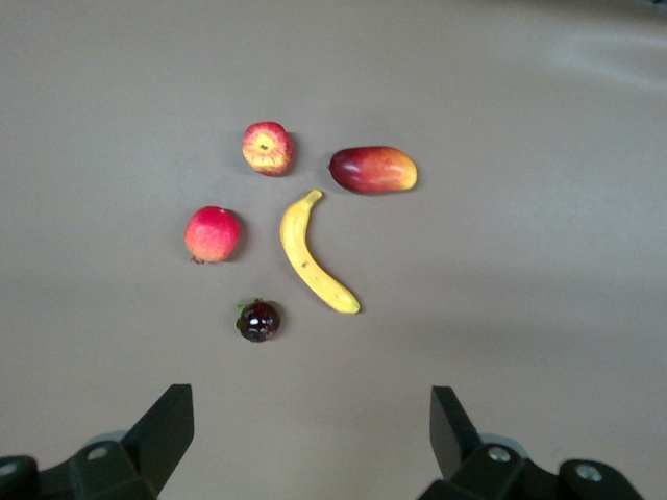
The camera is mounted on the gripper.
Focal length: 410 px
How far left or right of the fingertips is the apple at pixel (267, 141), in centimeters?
8.4 centimeters to the left.
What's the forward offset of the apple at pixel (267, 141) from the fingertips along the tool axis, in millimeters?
397 millimeters.
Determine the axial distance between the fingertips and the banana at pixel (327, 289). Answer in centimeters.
42.2 centimeters.
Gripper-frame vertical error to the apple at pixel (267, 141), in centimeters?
18.1 centimeters up.
